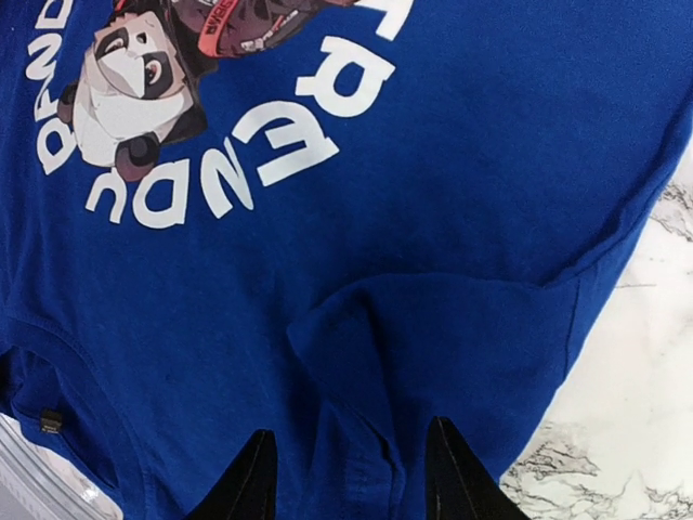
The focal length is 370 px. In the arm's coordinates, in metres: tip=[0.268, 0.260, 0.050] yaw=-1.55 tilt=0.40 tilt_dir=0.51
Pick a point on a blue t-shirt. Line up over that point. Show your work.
Blue t-shirt: at (330, 226)
Where the gripper would land: (360, 392)
Offset right in the picture ≈ -0.011 m
Offset up in the picture ≈ 0.059 m
Picture right, in the arm's axes = (cos(yaw), sin(yaw)) = (cos(-1.55), sin(-1.55)) = (0.021, -1.000)
Picture up, in the arm's axes = (-sin(yaw), cos(yaw)) = (1.000, 0.021)
Move = offset right × picture right + offset up × picture up = -0.011 × (0.021, -1.000) + 0.059 × (1.000, 0.021) = (0.059, 0.012) m
Goal = tip + move = (0.268, 0.260) + (0.059, 0.012) = (0.327, 0.272) m
Distance to move = √(0.059² + 0.012²) = 0.060 m
Lined up to begin with (within 0.02 m)? 0.060 ≥ 0.02, so no
